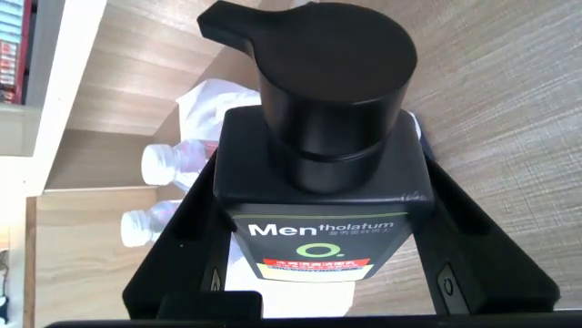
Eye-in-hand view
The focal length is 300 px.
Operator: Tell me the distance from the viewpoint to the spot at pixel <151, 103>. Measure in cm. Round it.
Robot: 61
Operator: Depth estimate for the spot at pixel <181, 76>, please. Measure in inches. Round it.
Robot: 21
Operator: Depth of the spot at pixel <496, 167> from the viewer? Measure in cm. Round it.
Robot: 24
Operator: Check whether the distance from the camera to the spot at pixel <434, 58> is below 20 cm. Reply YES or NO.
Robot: NO.
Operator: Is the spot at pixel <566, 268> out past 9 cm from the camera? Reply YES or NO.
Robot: YES.
